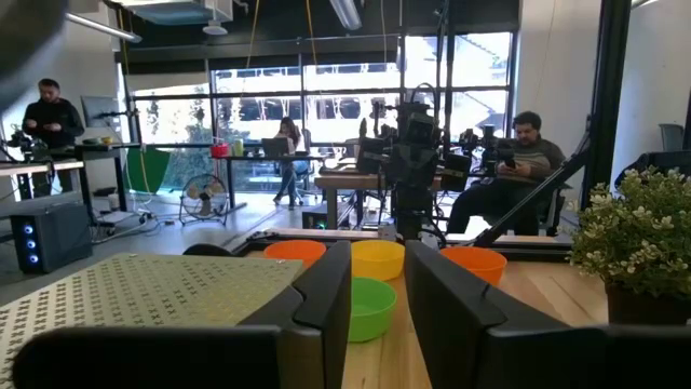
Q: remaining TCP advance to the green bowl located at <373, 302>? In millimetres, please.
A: about 342 millimetres
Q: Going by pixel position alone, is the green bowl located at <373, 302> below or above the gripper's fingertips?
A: below
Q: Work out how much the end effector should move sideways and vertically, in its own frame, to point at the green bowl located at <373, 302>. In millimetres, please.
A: right by 26 millimetres; down by 270 millimetres
